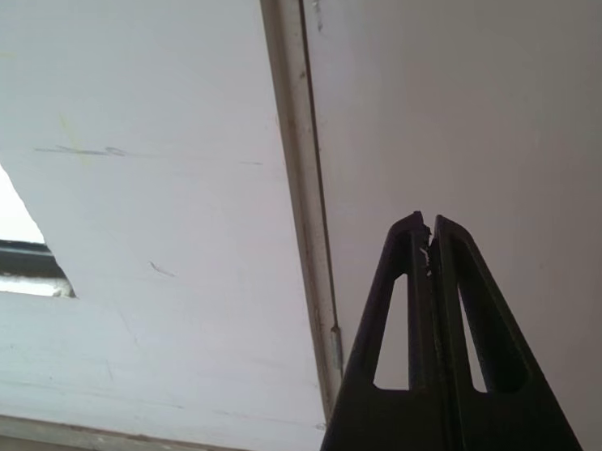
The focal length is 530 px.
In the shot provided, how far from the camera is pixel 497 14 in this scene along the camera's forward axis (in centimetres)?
50.9

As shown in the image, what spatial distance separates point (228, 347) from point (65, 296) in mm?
277

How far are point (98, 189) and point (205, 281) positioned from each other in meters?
0.191

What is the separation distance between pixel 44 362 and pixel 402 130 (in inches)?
33.39

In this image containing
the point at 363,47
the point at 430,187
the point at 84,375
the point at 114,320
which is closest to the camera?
the point at 363,47

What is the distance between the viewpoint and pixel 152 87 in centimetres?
63.4

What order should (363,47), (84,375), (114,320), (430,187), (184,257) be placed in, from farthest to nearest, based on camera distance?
(84,375)
(114,320)
(184,257)
(430,187)
(363,47)

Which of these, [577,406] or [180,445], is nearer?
[577,406]

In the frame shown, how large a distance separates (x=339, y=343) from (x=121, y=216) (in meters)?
0.382

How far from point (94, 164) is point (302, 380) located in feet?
1.547

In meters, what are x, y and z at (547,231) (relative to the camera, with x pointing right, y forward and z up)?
(0.313, 0.635, -0.006)

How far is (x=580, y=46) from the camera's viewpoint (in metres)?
0.501

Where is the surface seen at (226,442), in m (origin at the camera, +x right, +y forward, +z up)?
(-0.153, 1.111, -0.454)

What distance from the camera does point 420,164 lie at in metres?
0.632

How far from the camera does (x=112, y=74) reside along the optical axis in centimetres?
63.8

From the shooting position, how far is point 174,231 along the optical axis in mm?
765

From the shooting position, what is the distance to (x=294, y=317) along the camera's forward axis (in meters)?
0.813

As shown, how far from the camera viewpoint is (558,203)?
60.7 cm

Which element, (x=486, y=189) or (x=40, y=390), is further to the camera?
(x=40, y=390)

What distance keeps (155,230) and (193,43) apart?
0.935 feet

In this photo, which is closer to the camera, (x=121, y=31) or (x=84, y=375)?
(x=121, y=31)

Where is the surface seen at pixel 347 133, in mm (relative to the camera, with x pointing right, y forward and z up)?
(57, 635, 109)

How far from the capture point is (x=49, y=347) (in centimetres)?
103.6
